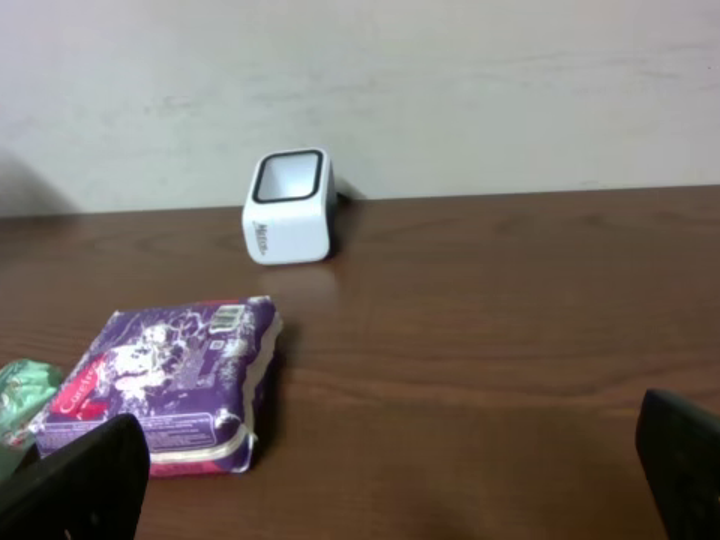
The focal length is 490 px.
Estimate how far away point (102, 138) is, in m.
0.667
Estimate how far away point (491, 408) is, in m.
0.315
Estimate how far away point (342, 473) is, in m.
0.288
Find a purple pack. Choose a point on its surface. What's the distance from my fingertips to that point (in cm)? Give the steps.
Where the fingertips would meet: at (377, 446), depth ≈ 9.5 cm
Purple pack: at (174, 365), depth ≈ 30.0 cm
Forward = object depth - fingertip depth = 30.0 - 9.5 = 20.5 cm
Right of the fingertips ≈ -12.6 cm
Down from the fingertips ≈ 2.5 cm
Straight-line distance = √(forward² + right² + down²) = √(20.5² + (-12.6)² + 2.5²) = 24.2 cm
